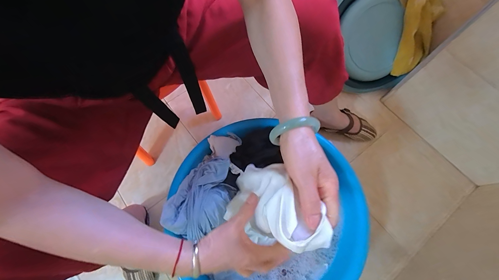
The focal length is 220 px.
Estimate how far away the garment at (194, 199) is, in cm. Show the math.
Edge pixels: (229, 159), (172, 232)
Physical span ~ 23.5 cm
Apparent span = sqrt((229 - 172)**2 + (232 - 159)**2) = 93 px
Distance = focal length * physical span / apparent span = 220 * 23.5 / 93 = 55.6 cm
